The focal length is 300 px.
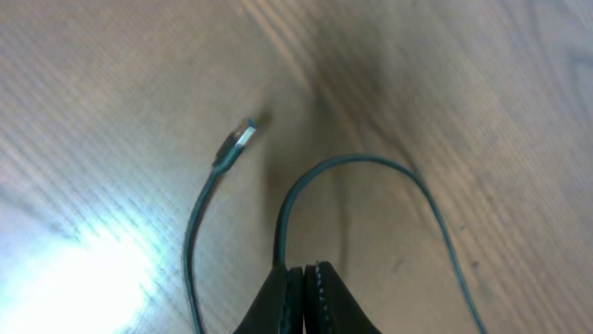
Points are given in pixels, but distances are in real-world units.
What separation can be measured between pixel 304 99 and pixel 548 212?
0.881ft

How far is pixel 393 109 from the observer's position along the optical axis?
25.2 cm

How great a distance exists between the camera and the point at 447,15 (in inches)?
10.64

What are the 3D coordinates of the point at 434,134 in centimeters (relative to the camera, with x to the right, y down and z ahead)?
(11.8, -3.1, 26.2)

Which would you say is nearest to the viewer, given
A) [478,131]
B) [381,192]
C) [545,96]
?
[381,192]

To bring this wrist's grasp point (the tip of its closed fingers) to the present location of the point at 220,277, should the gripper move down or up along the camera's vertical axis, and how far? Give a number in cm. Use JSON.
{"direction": "down", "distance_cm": 4.3}

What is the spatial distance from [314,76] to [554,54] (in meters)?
0.262

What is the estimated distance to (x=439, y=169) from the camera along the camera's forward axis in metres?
0.263

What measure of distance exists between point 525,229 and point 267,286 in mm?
311

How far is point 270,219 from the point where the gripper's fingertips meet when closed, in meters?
0.128

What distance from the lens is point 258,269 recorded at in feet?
0.715

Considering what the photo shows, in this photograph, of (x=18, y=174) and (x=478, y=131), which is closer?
(x=18, y=174)

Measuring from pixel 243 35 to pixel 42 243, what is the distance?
0.189 meters

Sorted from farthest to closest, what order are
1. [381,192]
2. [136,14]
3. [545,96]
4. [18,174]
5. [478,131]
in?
[545,96] → [478,131] → [381,192] → [136,14] → [18,174]

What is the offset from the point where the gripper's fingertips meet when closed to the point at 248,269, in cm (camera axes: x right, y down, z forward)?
(-3.5, 3.8, 12.1)

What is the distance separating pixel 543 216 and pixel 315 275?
318 millimetres

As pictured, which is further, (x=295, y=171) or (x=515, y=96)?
(x=515, y=96)

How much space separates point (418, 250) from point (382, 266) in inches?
1.43

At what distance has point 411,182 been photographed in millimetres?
255

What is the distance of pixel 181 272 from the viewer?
0.204 meters

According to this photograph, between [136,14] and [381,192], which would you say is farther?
[381,192]

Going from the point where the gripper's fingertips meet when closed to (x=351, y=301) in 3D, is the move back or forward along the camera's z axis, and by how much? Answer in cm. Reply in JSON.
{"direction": "back", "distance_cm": 2.9}

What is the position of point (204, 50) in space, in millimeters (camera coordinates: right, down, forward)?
(-67, -84, 213)

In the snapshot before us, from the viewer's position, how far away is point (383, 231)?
0.806 feet

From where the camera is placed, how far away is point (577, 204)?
30.6 cm

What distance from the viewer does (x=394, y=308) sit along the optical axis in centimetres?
24.6

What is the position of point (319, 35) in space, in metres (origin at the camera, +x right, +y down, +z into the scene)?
(0.016, -0.105, 0.237)
